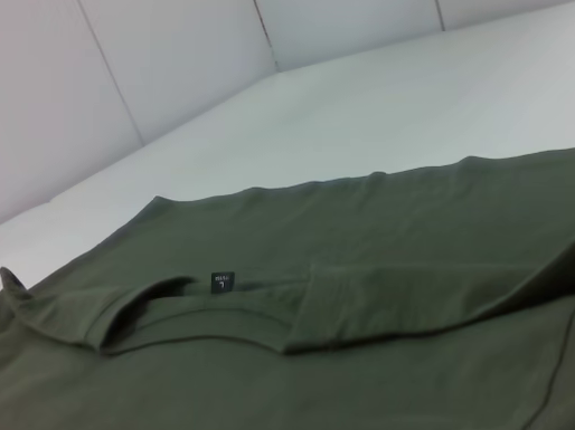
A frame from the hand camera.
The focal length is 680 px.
Which of the point at (x=568, y=404) or the point at (x=206, y=118) is the shorter distance from the camera?
Answer:
The point at (x=568, y=404)
closest to cam between the point at (x=324, y=154) and the point at (x=55, y=221)?
Answer:
The point at (x=324, y=154)
How far into the scene is the point at (x=58, y=248), counting from the camera? Answer in cm. Round it. Say it as you would aloud.
Answer:
Seventy-four centimetres
the depth at the point at (x=36, y=397)? Answer in cm. Round it. Say it as you would aloud.
Answer:
Forty-two centimetres
Depth of the point at (x=57, y=6) from the viewer? Answer in cm. Round it. Say it as you would aloud.
Answer:
One hundred seven centimetres
Estimate the true distance between the point at (x=36, y=397) and the point at (x=58, y=248). Answer in cm. Round it. Say it as you would aloud.
Answer:
Thirty-five centimetres
